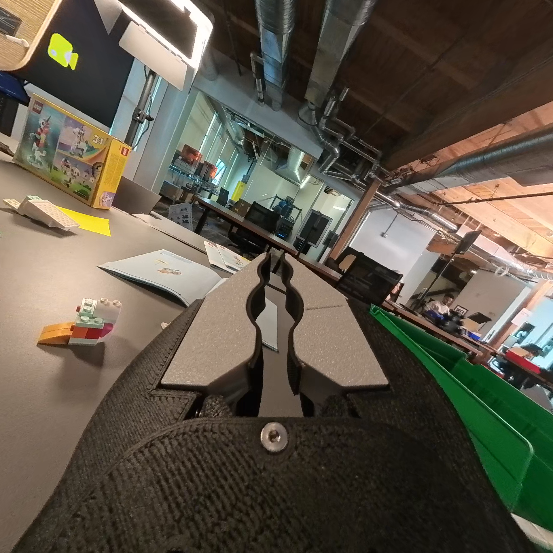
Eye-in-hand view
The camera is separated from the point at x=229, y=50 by 428.5 centimeters.
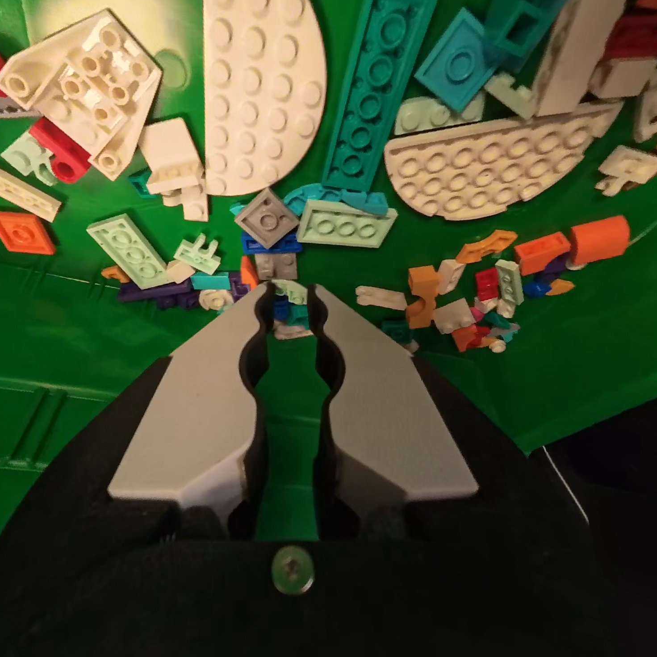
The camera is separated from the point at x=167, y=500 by 6.0 centimeters.
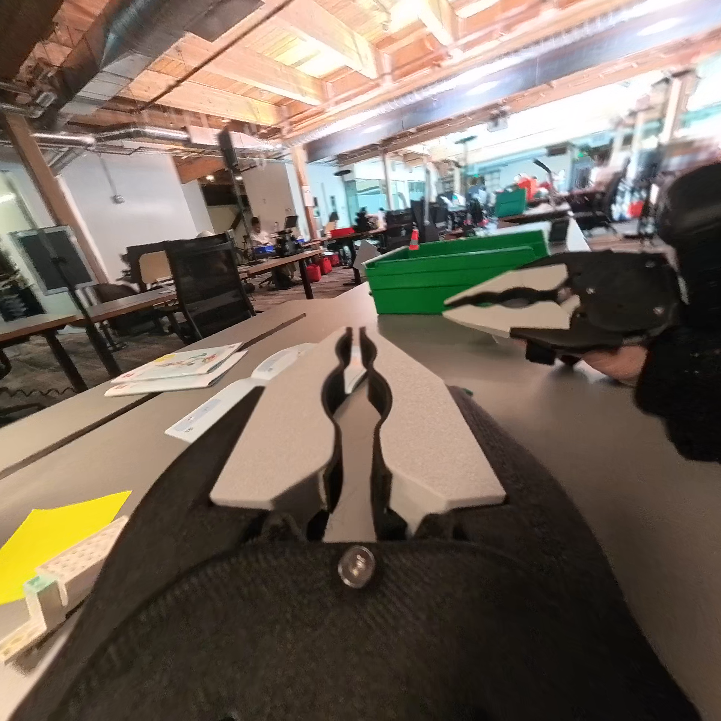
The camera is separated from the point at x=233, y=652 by 4.1 centimeters.
